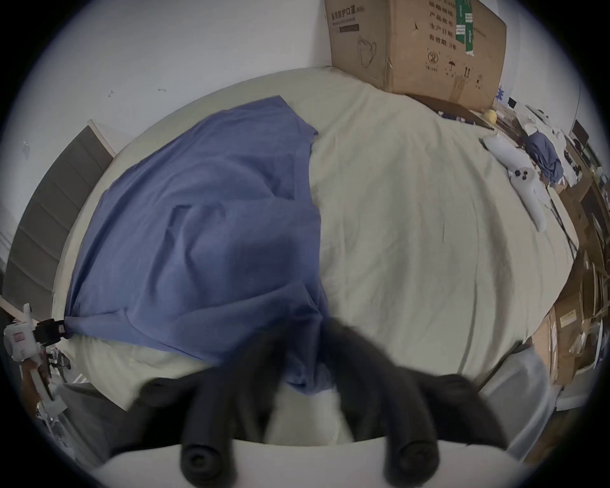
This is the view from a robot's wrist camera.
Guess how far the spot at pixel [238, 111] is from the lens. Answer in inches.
11.2 in.
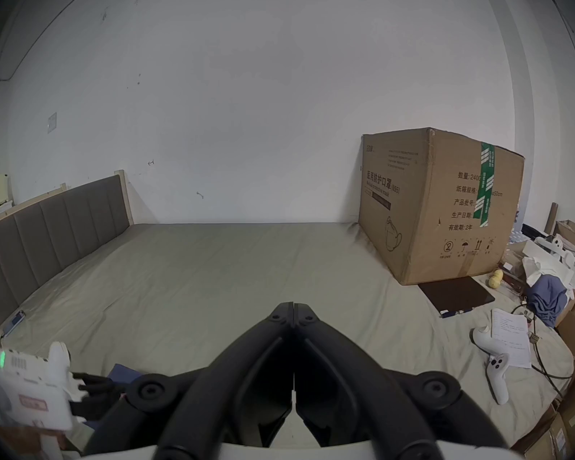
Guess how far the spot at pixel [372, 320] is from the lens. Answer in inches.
18.7 in.
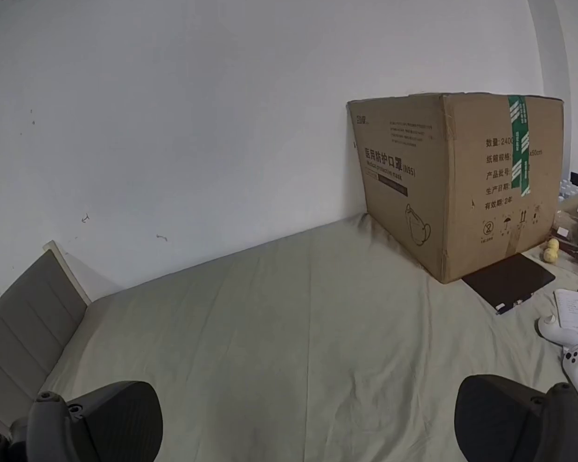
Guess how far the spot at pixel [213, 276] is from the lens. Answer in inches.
39.8 in.
